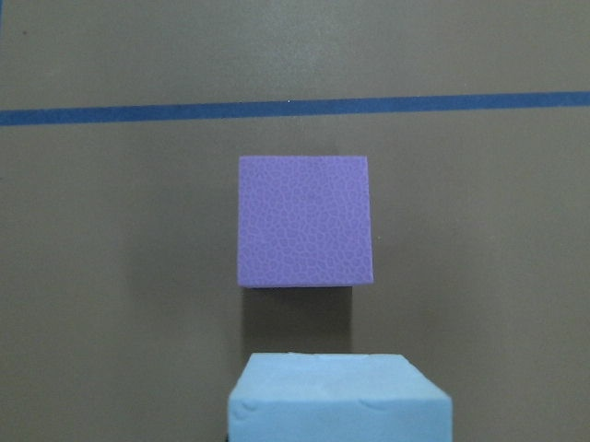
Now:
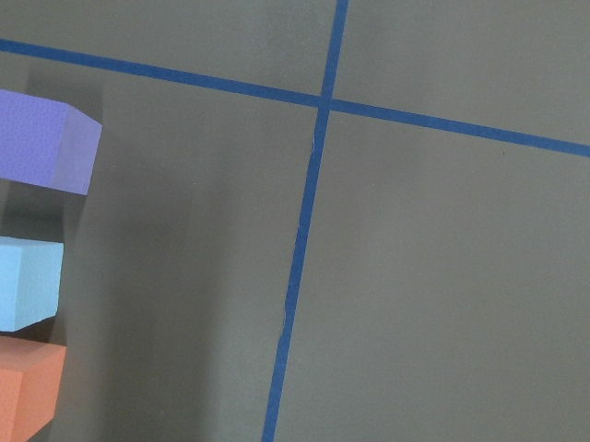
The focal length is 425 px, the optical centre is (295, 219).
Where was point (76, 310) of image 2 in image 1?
out of view
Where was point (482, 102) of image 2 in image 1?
out of view
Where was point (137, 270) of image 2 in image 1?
[447, 378]
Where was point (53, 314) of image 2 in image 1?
out of view
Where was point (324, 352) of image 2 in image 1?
out of view
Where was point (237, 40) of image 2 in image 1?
[487, 43]
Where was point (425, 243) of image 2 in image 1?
out of view
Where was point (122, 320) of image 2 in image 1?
out of view
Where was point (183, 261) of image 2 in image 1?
[506, 351]
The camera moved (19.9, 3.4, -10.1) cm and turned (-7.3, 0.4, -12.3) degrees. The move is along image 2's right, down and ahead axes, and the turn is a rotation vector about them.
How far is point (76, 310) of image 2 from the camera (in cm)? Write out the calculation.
Same point in image 1: out of view, so can't triangulate
Estimated depth ≈ 35.2 cm
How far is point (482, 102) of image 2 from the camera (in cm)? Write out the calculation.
Same point in image 1: out of view, so can't triangulate
Estimated depth ≈ 37.5 cm
